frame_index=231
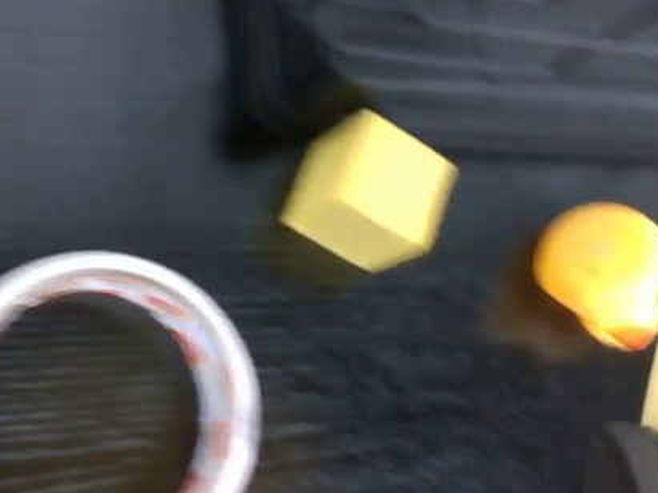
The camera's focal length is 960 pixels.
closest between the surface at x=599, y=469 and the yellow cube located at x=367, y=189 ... the surface at x=599, y=469
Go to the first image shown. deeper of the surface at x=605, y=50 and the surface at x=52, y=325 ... the surface at x=605, y=50
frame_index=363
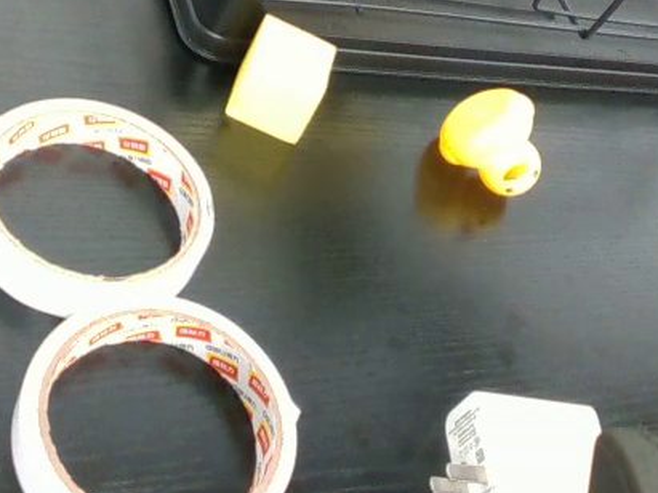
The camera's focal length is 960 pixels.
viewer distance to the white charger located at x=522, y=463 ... 14.3 inches
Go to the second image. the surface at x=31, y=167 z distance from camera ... 15.5 inches
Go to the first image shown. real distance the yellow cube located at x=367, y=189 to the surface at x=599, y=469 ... 9.4 inches
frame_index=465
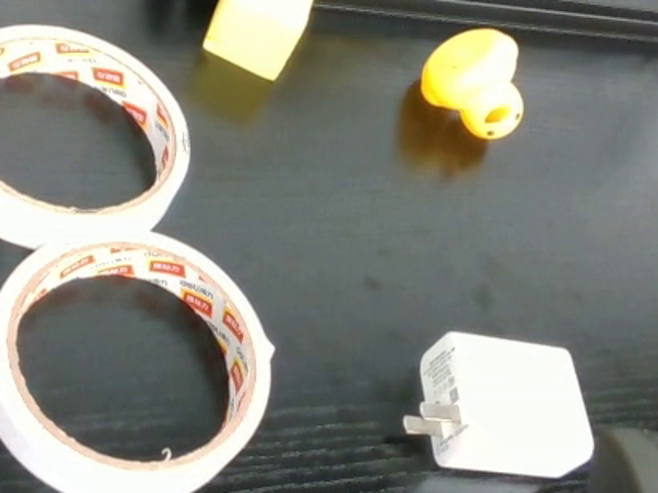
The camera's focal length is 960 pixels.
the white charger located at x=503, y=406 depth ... 14.3 inches
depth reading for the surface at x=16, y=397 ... 11.8 inches
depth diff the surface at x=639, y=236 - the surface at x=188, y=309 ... 5.7 inches
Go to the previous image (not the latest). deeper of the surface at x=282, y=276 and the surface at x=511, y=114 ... the surface at x=511, y=114
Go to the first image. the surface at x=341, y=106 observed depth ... 13.9 inches
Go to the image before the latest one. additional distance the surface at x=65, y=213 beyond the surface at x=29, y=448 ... 3.2 inches
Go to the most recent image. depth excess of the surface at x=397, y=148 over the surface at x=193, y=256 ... 4.6 inches
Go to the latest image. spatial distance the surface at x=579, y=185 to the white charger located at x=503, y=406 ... 7.3 inches
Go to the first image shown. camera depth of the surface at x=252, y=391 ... 13.1 inches
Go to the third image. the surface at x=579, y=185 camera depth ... 20.2 inches
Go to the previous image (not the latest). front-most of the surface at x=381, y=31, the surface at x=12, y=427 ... the surface at x=12, y=427
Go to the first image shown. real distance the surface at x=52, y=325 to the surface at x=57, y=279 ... 0.9 inches
